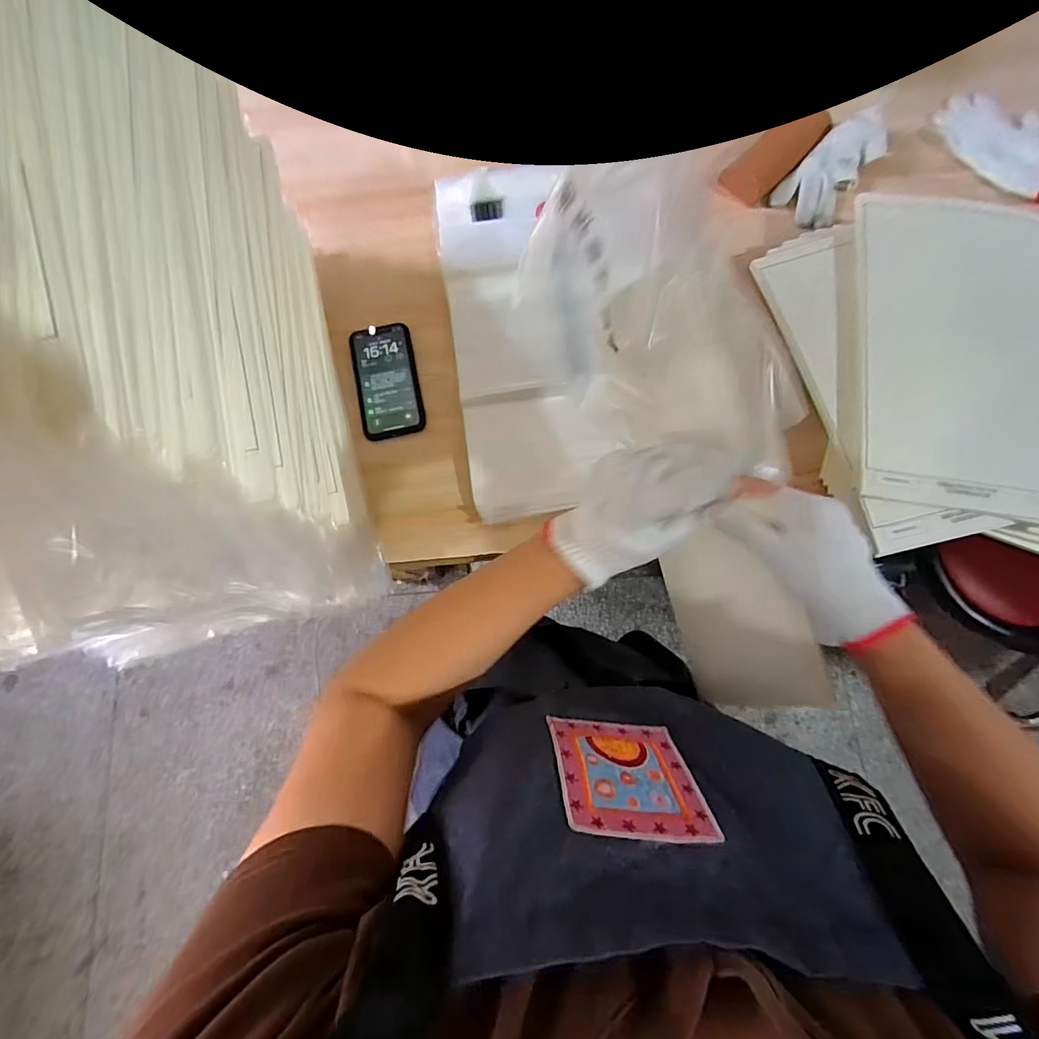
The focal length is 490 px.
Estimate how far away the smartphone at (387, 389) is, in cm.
60.8
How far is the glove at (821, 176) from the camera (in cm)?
63.6
